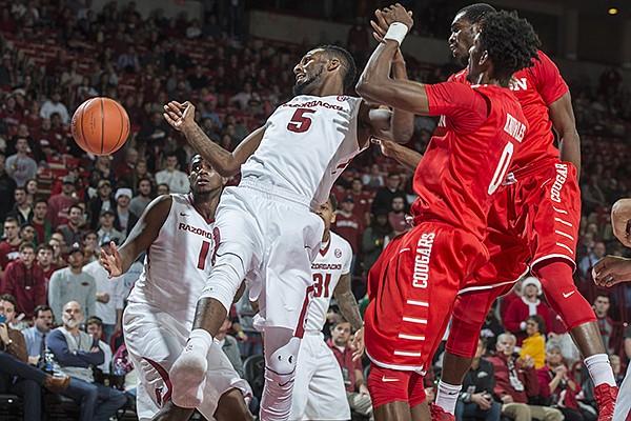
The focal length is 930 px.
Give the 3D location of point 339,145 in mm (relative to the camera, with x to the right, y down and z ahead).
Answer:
(144, -394, 5684)

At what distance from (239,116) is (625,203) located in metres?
15.9

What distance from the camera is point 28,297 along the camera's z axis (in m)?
11.3

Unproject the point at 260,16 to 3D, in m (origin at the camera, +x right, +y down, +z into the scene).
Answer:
(-1.45, -5.08, 24.44)

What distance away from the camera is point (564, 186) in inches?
222

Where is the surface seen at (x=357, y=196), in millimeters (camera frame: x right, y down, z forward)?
(724, -248, 16266)

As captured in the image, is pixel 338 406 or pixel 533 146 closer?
pixel 533 146

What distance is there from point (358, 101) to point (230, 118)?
12382mm

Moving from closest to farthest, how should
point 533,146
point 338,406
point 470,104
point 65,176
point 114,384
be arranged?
1. point 470,104
2. point 533,146
3. point 338,406
4. point 114,384
5. point 65,176

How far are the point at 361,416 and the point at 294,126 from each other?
583 centimetres

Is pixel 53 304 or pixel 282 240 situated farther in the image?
pixel 53 304

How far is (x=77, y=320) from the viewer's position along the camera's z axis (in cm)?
1005

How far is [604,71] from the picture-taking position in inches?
1104

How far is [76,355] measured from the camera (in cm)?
987

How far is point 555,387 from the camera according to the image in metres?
12.0

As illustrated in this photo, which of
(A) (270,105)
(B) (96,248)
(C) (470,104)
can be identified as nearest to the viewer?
(C) (470,104)

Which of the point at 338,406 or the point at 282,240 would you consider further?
the point at 338,406

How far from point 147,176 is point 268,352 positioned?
924 cm

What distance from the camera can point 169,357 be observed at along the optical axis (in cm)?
612

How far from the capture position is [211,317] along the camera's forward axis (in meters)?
4.89

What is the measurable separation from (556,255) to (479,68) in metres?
1.17

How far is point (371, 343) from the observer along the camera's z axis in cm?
481

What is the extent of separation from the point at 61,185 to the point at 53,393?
17.7ft
